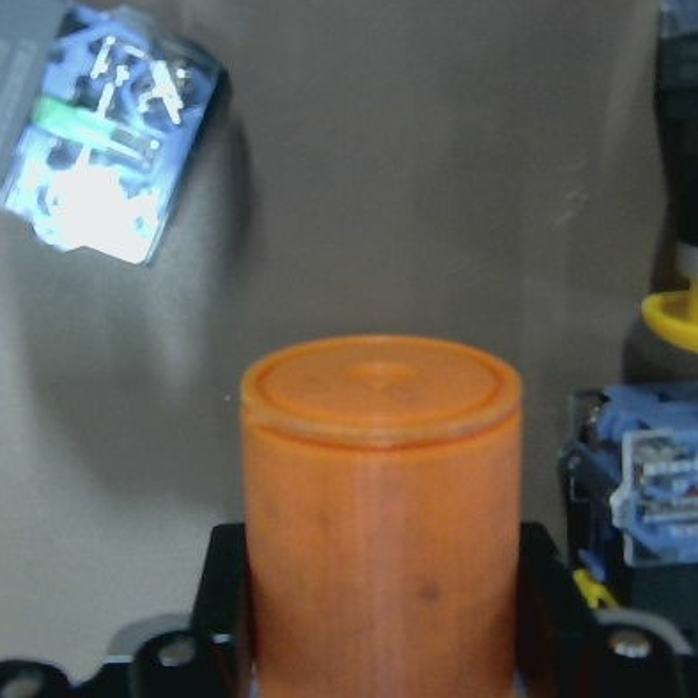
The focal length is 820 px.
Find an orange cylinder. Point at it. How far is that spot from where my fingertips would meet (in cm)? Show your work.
Where the fingertips would meet: pixel (375, 570), depth ~ 16.0 cm
Orange cylinder: pixel (383, 440), depth ~ 11.6 cm
Ahead = object depth - fingertip depth = 11.6 - 16.0 = -4.4 cm
Right of the fingertips ~ -0.2 cm
Down from the fingertips ~ -3.4 cm
Straight-line distance = sqrt(ahead**2 + right**2 + down**2) = sqrt((-4.4)**2 + (-0.2)**2 + (-3.4)**2) = 5.6 cm
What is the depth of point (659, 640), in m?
0.109
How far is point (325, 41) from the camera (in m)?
0.148
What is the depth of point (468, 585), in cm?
11.9
